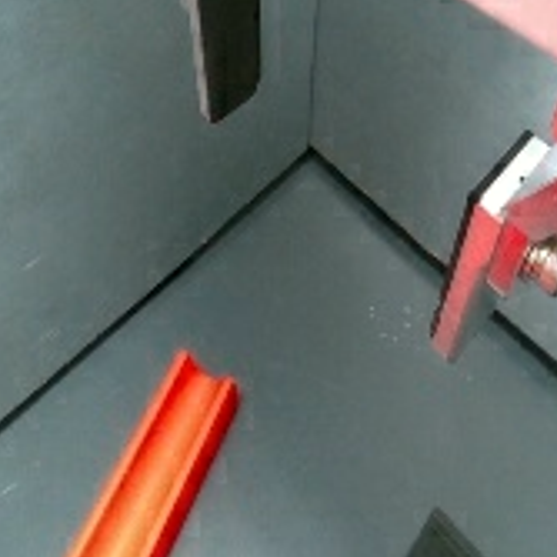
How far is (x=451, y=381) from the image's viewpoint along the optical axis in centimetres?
32.0

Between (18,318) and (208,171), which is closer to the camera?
(18,318)

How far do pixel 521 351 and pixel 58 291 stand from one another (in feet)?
0.960

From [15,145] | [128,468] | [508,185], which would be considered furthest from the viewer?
[15,145]

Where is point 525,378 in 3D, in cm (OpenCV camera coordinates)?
(15.4, 4.7, 31.9)

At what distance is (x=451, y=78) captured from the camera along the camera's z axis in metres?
0.352

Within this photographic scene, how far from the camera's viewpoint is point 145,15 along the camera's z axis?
0.345 metres

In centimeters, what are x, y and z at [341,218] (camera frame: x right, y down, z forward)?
(4.7, -3.3, 38.7)

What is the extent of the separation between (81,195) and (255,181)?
4.80 inches

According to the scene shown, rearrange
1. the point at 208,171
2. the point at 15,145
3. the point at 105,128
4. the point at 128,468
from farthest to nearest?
the point at 208,171
the point at 105,128
the point at 15,145
the point at 128,468

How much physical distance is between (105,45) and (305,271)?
169 millimetres

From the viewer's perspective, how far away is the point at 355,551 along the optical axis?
27.4 cm

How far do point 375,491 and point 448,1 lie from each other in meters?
0.249

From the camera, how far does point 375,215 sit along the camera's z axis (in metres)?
0.392

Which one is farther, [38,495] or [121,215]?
[121,215]

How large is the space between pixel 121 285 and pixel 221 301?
0.065 metres

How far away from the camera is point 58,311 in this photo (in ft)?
1.065

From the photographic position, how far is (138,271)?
0.348 meters

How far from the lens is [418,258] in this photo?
367mm

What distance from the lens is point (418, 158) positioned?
0.363 metres

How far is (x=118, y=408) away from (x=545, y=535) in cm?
25.1

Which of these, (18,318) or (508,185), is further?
(18,318)

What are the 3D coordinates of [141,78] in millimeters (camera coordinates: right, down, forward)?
(-88, -97, 345)
